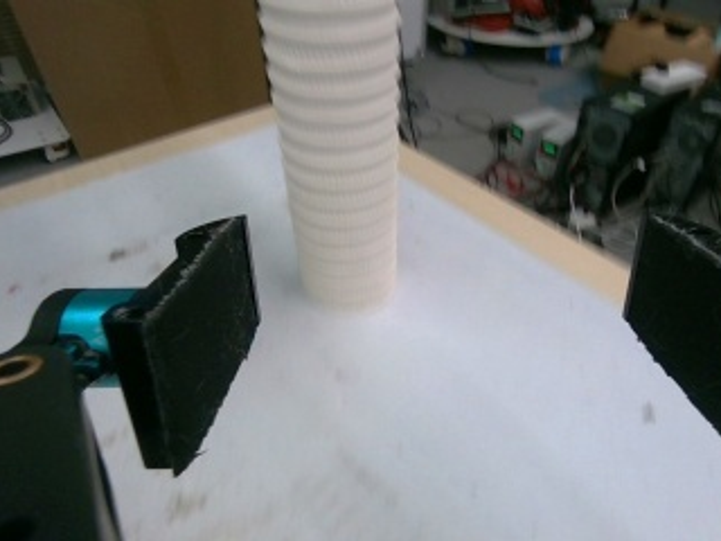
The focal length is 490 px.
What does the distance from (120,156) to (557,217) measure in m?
1.35

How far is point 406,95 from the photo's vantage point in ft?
7.59

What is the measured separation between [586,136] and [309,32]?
56.60 inches

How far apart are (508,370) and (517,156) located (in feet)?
5.18

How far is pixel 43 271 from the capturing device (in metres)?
0.43

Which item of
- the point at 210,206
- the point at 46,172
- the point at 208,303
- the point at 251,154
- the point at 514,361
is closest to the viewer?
the point at 208,303

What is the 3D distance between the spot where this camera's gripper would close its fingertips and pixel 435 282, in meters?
0.30

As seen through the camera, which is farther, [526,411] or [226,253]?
[526,411]

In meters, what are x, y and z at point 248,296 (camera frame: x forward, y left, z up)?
(0.109, 0.024, -0.006)

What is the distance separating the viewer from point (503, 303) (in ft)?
1.28

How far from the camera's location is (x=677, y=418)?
30.6cm

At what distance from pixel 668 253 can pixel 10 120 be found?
229.9 cm

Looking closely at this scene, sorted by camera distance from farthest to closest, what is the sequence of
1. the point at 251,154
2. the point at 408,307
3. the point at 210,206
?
the point at 251,154 → the point at 210,206 → the point at 408,307

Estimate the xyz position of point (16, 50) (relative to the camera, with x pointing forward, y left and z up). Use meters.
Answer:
(2.171, 1.432, 0.921)

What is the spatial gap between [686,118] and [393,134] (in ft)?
4.91

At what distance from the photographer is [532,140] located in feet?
5.63

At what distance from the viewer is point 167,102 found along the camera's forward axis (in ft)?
6.00

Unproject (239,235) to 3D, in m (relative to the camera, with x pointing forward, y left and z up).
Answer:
(0.104, 0.025, 0.007)

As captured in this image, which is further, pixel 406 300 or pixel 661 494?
pixel 406 300

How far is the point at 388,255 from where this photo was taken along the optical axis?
0.37 m

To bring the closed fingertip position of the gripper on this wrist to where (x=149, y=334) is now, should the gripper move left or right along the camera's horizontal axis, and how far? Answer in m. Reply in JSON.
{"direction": "left", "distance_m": 0.048}

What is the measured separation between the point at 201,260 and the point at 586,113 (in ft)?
5.23

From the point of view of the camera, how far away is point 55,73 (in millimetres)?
1637

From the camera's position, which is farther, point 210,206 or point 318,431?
point 210,206

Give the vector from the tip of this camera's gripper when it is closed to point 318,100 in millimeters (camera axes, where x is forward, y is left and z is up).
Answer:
(165, 41, 102)

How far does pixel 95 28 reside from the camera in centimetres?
160.0

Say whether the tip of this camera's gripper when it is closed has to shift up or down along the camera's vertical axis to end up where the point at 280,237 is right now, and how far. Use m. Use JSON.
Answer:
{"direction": "up", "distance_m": 0.037}
